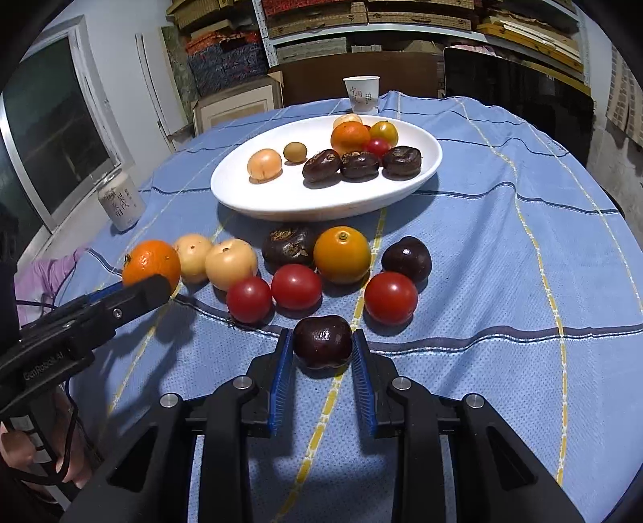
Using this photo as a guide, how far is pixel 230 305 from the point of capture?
0.147 m

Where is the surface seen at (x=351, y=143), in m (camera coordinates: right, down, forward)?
(0.032, -0.146, 0.249)

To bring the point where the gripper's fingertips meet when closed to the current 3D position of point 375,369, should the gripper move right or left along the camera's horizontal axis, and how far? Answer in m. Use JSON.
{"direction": "right", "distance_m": 0.019}

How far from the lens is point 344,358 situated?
4.60 inches

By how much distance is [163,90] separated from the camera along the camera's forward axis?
0.957 metres

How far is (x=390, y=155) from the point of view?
22.2 cm

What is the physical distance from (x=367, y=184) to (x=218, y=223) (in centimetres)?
16.1

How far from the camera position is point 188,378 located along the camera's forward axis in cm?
13.7

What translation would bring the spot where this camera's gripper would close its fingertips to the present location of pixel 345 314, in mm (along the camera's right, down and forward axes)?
(13, -12, 23)

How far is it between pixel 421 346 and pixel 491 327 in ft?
0.153

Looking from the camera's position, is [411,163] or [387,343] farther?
[411,163]

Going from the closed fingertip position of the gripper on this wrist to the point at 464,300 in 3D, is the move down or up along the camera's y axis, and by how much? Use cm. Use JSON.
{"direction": "up", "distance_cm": 2.0}

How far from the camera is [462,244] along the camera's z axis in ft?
0.553

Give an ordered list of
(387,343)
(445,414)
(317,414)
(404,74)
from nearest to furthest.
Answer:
(445,414)
(317,414)
(387,343)
(404,74)

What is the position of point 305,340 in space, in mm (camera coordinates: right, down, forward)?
(-8, 31, 115)

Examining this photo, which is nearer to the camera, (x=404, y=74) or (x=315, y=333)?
(x=315, y=333)

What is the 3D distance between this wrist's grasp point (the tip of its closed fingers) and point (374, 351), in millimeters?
29

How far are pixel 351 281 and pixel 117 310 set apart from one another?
13.7 centimetres

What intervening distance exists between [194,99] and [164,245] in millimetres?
1768

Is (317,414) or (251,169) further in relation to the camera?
(251,169)

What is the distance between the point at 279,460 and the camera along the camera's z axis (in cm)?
10.0

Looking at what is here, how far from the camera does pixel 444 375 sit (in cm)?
11.3

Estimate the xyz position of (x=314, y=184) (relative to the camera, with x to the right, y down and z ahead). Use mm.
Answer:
(-8, -93, 243)

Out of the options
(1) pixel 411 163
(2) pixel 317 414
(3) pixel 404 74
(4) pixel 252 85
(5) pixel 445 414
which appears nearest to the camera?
(5) pixel 445 414

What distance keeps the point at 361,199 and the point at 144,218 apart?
0.337 m

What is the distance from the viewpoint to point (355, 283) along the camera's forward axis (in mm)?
164
